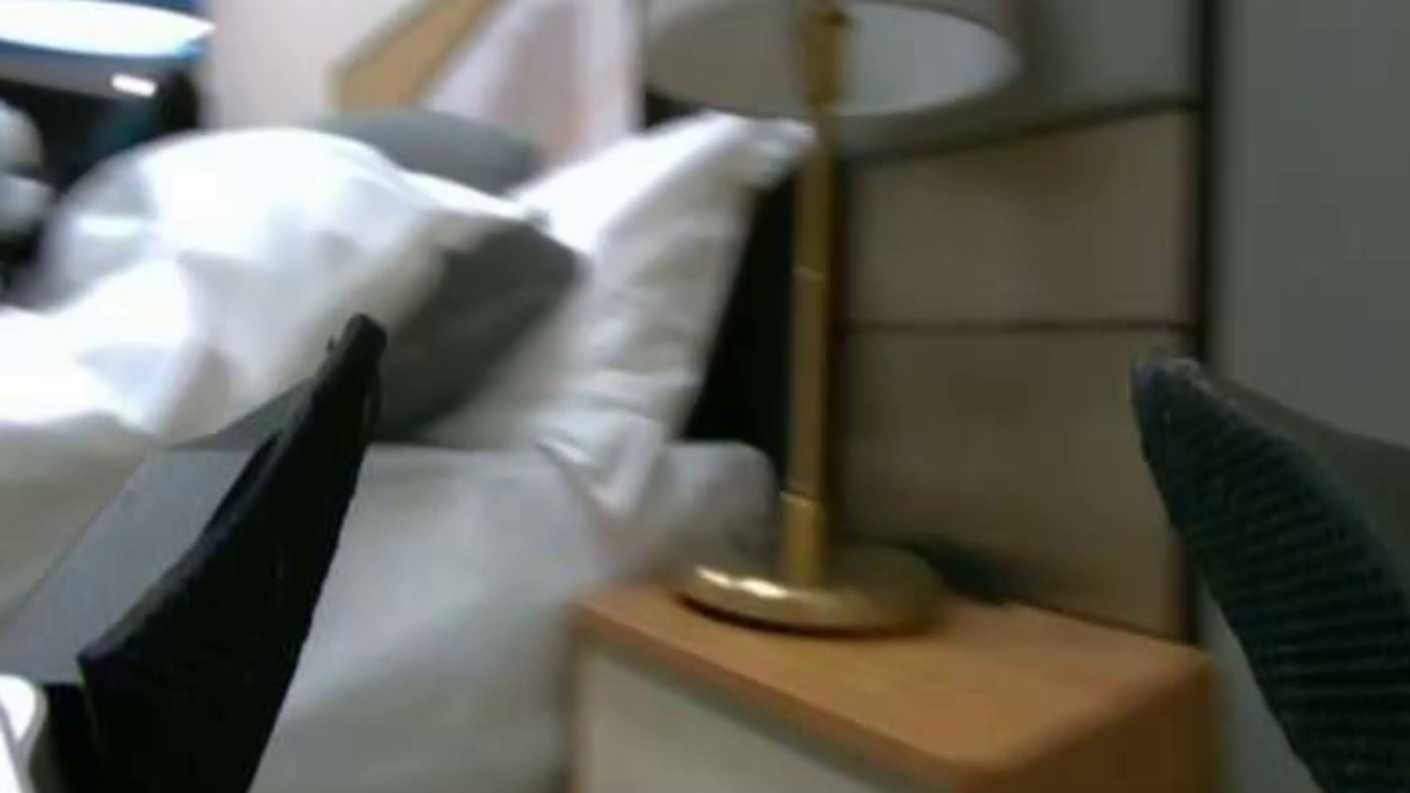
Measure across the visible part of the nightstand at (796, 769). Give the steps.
True span: about 49.9 cm
Edge pixels: (571, 766), (1214, 775)
Span in the image = sqrt((1214 - 571)^2 + (775 - 766)^2) = 643 px
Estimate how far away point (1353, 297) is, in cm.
60.1
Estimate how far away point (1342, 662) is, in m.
0.085
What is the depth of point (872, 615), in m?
0.663
